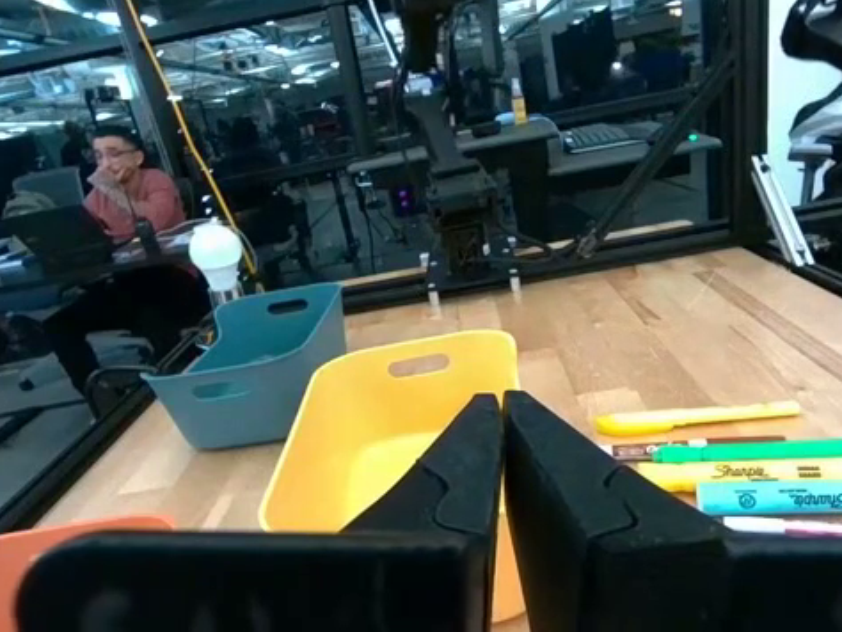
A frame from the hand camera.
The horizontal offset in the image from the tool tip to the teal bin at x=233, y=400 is 186 mm to the left.
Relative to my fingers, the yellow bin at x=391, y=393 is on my left.
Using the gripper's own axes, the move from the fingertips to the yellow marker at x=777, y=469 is 175 mm to the right, 136 mm down and 178 mm forward.
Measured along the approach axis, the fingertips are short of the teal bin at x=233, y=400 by 316 mm.
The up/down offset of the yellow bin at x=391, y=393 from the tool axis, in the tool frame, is 149 mm down.
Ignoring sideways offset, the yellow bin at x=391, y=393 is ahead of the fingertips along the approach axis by 298 mm.
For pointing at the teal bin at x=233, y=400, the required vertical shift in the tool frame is down.
